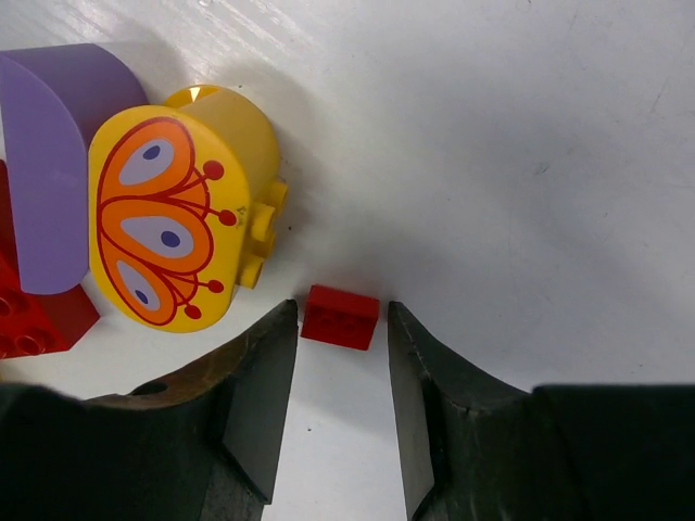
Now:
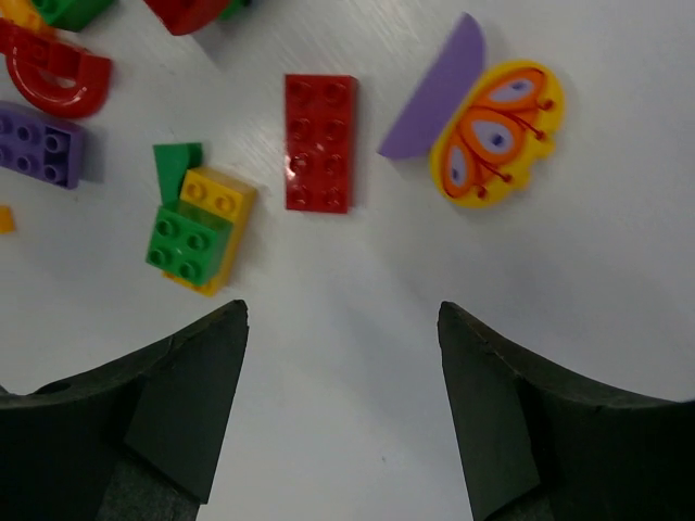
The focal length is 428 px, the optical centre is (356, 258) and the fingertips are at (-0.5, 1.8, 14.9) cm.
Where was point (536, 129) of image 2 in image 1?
[218, 210]
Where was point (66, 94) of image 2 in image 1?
out of view
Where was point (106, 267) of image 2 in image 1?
out of view
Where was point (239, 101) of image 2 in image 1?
out of view
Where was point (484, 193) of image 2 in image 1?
[199, 312]
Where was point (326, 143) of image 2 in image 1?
out of view
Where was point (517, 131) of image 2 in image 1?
[192, 222]
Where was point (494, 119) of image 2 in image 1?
[150, 212]
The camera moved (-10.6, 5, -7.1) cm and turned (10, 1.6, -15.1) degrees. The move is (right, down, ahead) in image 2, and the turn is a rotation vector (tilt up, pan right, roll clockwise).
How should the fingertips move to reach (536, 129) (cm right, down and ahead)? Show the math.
Match in image 1: (218, 210)
Lens distortion: small
Without the rotation = (218, 210) rotated by (-10, -1.6, 15.1) degrees = (214, 248)
Disparity in x = 214 - 536 = -322 px
Pixels from centre = 214 - 356 = -142 px
Depth = (focal length · move right - pixels from centre · move ahead) / disparity = (428 · (-10.6) - (-142) · (-7.1)) / (-322) = (-4536.8 - 1008.2) / (-322) = -5545 / (-322) = 17.2 cm
Right of the camera = (x - centre x) · depth / focal length = (536 - 356) · 17.2 / 428 = 7.2 cm
Down from the camera = (y - centre y) · depth / focal length = (129 - 258) · 17.2 / 428 = -5.2 cm
From the fingertips = (right, down, depth) - fingertips = (7.2, -5.2, 17.2) - (-0.5, 1.8, 14.9) = (7.7, -7.0, 2.3) cm
Would closing now pinch that exact spot? no
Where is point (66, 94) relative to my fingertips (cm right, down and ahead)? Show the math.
Match in image 1: out of view, so can't triangulate
Depth by eye ≈ 22.1 cm
Right of the camera ≈ -15.2 cm
Down from the camera ≈ -8.6 cm
From the fingertips = (right, down, depth) - fingertips = (-15.2, -8.6, 22.1) - (-0.5, 1.8, 14.9) = (-14.7, -10.4, 7.2) cm
Would closing now pinch that exact spot? no
